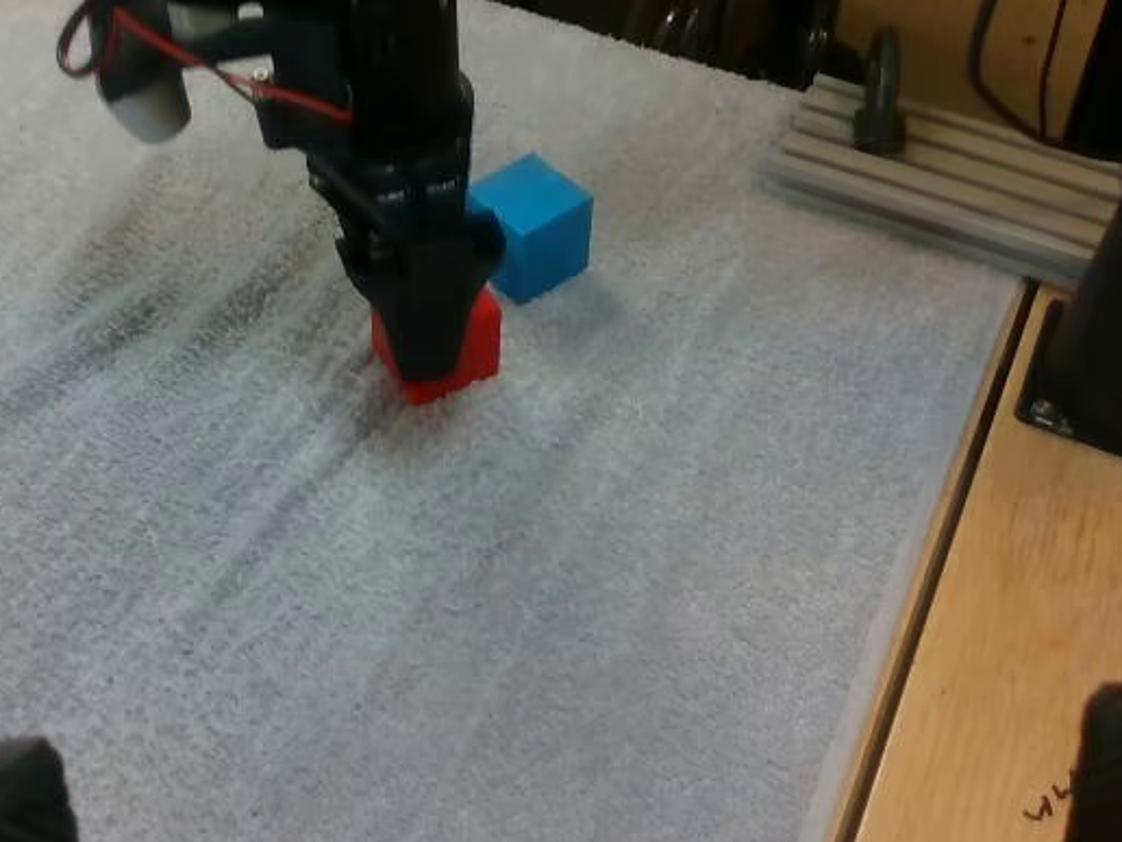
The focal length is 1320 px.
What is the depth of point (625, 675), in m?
0.44
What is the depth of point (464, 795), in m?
0.41
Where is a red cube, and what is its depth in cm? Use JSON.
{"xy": [479, 362], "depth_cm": 51.9}
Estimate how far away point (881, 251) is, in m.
0.58
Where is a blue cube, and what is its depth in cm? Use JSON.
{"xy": [542, 209], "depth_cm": 54.0}
